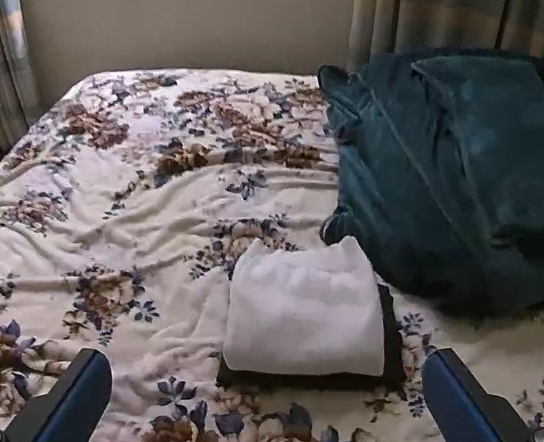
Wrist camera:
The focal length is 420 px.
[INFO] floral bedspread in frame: Yes.
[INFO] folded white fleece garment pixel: (306,309)
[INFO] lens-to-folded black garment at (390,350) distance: 64.9cm.
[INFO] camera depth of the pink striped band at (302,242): Pink striped band not visible.
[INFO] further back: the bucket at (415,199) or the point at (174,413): No bucket visible.
